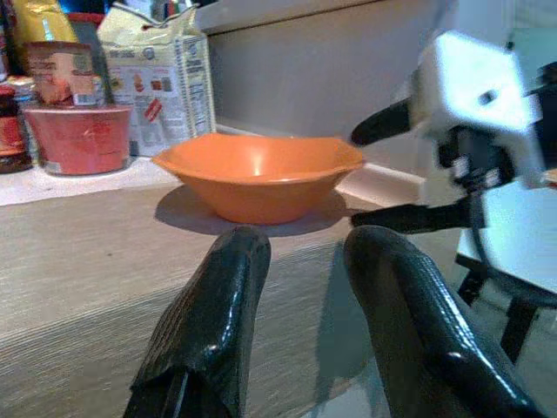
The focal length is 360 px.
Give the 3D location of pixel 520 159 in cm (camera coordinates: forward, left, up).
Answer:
(17.9, -12.2, 2.5)

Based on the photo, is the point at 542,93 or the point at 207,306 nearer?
the point at 207,306

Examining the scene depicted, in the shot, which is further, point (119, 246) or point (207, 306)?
point (119, 246)

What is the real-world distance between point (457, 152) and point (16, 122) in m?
0.542

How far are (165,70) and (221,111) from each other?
0.116 metres

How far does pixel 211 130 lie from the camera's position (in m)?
0.592

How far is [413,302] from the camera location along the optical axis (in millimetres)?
64

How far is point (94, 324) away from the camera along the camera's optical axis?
0.613 ft

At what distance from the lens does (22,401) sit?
0.574 ft

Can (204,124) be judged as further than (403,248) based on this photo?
Yes

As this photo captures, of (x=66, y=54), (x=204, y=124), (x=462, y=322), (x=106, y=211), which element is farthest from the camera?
(x=204, y=124)

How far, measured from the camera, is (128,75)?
53.3cm

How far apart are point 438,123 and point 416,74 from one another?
3.4 centimetres

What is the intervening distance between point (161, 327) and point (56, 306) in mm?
161

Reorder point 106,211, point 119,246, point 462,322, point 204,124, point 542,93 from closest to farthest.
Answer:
point 462,322 → point 542,93 → point 119,246 → point 106,211 → point 204,124

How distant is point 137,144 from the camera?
571 millimetres

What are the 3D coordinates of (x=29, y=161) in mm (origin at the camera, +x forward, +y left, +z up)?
(492, 352, 66)

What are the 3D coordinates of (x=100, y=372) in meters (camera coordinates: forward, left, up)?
(0.197, 0.101, -0.091)

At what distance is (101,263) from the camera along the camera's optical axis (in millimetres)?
233

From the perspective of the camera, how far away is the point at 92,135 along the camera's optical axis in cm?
44.6

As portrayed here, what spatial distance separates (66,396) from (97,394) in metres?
0.016

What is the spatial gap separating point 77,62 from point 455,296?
1.769 ft

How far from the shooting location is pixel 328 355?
0.332 meters
